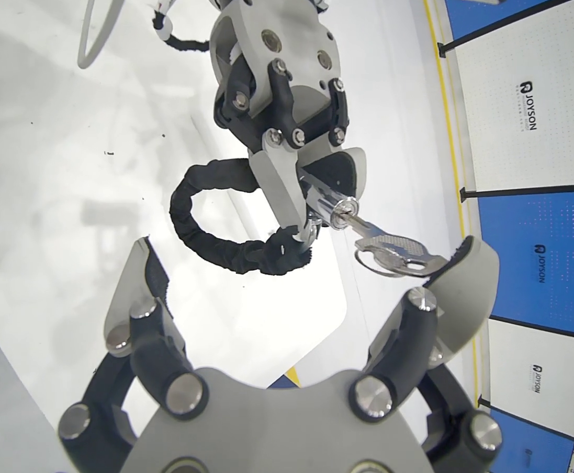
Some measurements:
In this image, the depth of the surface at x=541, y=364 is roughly 2530 mm.
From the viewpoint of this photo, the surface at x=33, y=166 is 305 mm away.
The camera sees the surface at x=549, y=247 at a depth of 2123 mm.
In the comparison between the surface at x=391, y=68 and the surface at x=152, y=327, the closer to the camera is the surface at x=152, y=327.
